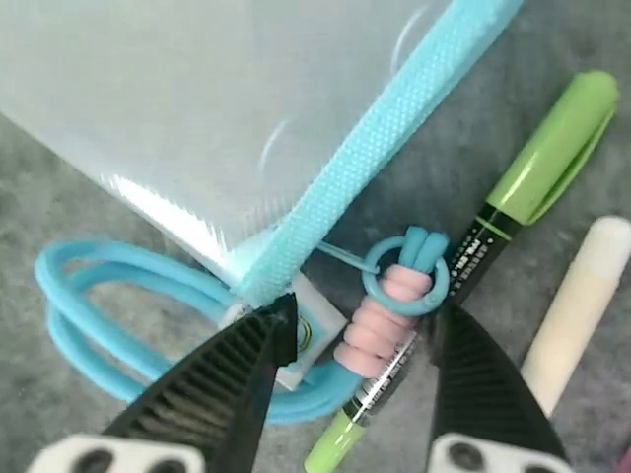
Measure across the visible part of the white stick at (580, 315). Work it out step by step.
Physical span: about 1.3 cm
Endpoints: (552, 301), (597, 323)
Apparent span = sqrt((597 - 552)^2 + (323 - 301)^2) = 50 px
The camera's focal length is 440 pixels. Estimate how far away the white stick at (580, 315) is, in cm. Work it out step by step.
Depth = focal length * physical span / apparent span = 440 * 1.3 / 50 = 11.4 cm
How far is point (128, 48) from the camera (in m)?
0.12
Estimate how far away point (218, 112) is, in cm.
12.6
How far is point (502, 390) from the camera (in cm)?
9.2
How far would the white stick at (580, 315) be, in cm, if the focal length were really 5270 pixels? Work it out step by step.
Depth = focal length * physical span / apparent span = 5270 * 1.3 / 50 = 137.0 cm
